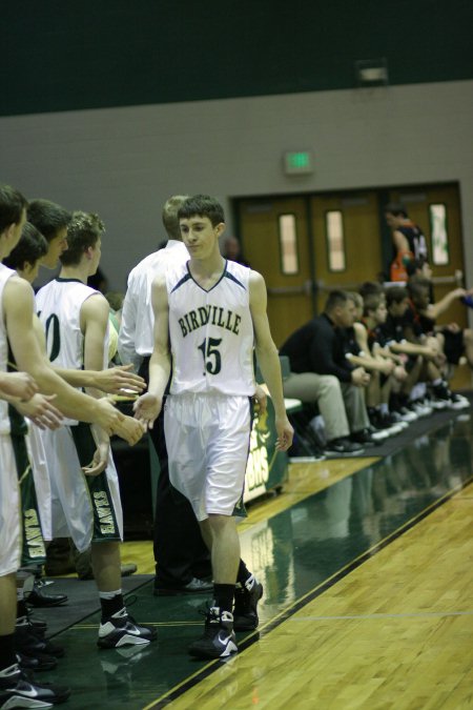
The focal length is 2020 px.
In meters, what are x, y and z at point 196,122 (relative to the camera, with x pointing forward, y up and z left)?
(23.26, 2.68, 0.47)

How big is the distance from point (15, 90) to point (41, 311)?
16.3 meters

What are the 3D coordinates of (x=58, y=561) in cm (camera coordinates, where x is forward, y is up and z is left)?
(1009, -103, 89)

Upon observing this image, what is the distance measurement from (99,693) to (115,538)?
34.3 inches

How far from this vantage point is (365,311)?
724 inches

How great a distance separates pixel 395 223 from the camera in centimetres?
2049

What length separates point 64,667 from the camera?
7.08 m

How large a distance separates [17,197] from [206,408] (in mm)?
1696

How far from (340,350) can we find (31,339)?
1042 cm

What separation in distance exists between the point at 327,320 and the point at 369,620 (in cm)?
875

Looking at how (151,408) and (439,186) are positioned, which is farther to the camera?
(439,186)

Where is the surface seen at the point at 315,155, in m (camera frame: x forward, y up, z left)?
(23.12, 2.29, -0.91)

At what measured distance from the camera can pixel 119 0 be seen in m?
23.2

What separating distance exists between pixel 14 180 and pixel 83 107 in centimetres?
118

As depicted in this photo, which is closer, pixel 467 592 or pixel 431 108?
pixel 467 592

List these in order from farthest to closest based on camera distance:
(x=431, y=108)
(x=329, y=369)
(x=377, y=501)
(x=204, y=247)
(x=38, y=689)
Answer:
1. (x=431, y=108)
2. (x=329, y=369)
3. (x=377, y=501)
4. (x=204, y=247)
5. (x=38, y=689)

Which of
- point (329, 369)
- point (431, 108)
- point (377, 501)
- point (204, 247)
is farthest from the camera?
point (431, 108)

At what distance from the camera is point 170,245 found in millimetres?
9075

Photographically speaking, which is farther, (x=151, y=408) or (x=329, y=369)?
(x=329, y=369)

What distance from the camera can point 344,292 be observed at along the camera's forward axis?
638 inches

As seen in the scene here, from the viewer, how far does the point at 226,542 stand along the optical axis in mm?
7102

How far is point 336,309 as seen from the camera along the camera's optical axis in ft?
52.9

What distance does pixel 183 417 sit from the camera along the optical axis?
744 centimetres
